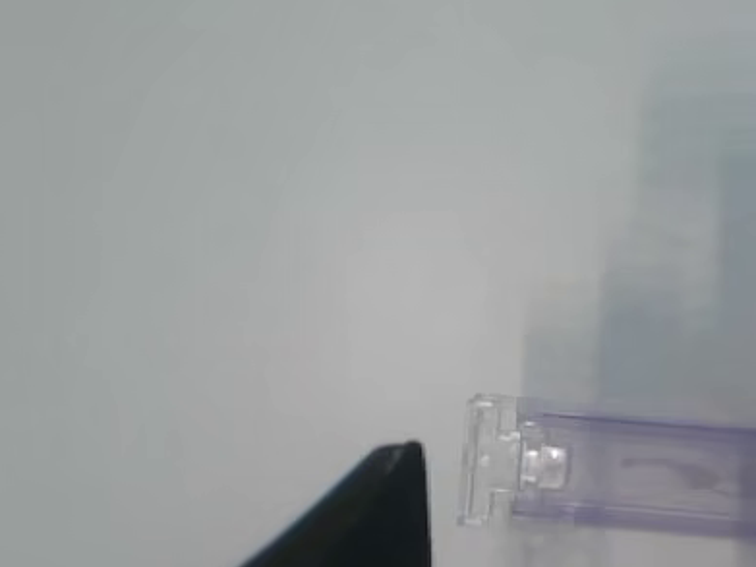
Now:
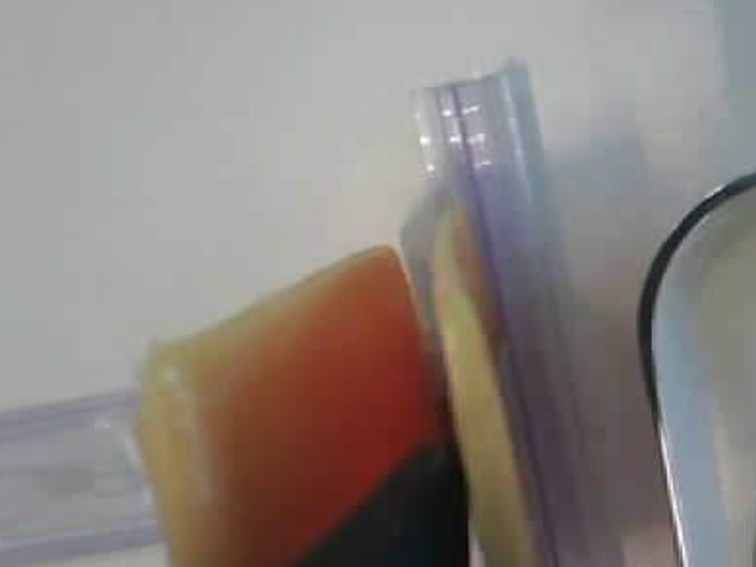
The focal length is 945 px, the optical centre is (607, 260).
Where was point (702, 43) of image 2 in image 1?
out of view
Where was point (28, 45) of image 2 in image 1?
out of view
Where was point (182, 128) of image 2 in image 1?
out of view
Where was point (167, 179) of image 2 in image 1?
out of view
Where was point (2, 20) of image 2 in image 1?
out of view
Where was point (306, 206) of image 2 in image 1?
out of view
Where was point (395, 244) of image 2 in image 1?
out of view
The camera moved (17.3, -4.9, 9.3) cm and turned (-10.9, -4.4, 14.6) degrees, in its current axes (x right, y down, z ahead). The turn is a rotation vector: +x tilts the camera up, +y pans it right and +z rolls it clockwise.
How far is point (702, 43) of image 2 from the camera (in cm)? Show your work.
In image 1: out of view, so can't triangulate
Depth ≈ 17.9 cm
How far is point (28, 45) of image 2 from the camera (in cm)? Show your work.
In image 1: out of view, so can't triangulate
Depth ≈ 18.4 cm
